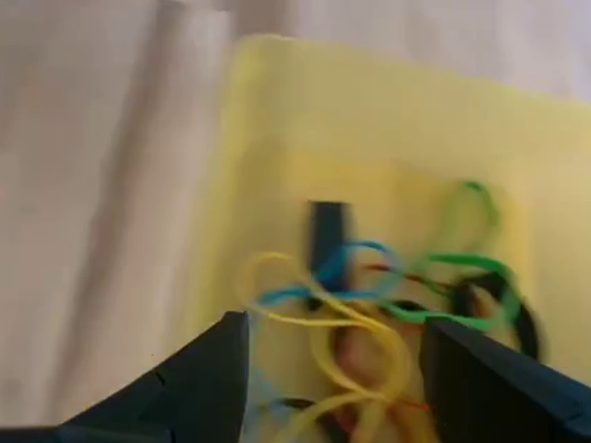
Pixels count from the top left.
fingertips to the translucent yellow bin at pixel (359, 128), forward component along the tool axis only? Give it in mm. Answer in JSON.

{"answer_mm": 142}

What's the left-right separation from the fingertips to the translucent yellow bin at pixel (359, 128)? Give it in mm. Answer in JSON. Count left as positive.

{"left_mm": -21}

